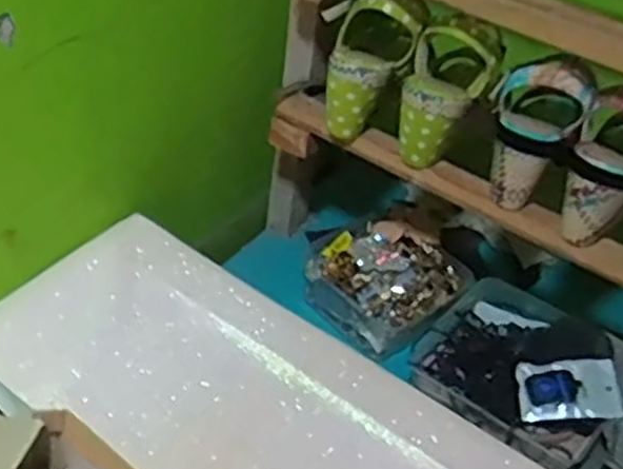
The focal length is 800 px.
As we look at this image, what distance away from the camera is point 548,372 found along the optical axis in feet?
2.786

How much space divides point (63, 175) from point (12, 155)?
0.078 m

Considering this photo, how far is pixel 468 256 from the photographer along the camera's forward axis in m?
1.132

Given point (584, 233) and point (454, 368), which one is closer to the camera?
point (584, 233)

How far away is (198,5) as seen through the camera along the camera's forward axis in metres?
0.818

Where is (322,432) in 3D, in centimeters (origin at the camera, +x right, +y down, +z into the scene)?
(0.9, 17.1, 69.2)

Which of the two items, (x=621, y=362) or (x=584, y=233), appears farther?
(x=621, y=362)

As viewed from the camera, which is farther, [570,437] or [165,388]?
[570,437]

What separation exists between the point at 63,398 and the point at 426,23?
48.3cm

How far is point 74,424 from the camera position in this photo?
563mm

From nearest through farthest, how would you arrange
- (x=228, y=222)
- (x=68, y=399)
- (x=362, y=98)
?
(x=68, y=399) → (x=362, y=98) → (x=228, y=222)

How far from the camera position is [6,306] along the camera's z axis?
74.6 centimetres

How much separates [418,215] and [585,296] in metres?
0.255

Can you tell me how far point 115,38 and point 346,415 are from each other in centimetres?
40.3

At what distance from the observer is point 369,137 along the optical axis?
2.777ft

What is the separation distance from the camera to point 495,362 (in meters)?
0.863

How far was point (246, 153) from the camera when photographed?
0.993 meters

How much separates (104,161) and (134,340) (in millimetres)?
188

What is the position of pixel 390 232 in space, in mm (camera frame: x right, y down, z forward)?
(97, -2, 995)

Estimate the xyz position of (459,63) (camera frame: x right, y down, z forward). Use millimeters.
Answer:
(165, -191, 913)

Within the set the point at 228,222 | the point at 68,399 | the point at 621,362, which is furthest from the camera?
the point at 228,222

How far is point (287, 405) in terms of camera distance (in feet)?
2.336

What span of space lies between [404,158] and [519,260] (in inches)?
13.73
